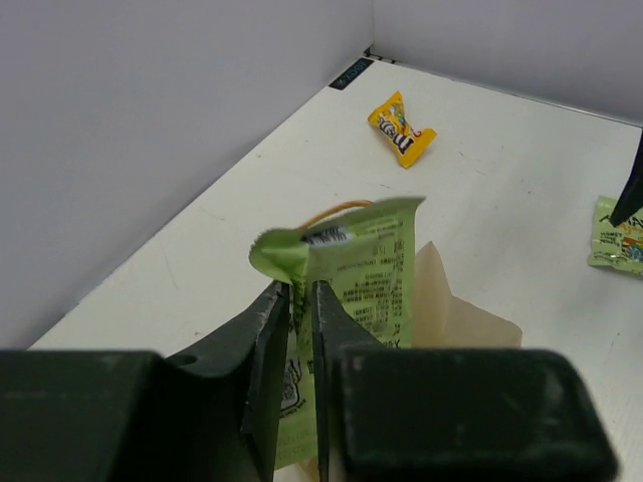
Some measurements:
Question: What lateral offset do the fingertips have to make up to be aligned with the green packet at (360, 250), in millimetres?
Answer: right: 23

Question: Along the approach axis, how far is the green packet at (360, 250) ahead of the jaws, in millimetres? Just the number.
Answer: 13

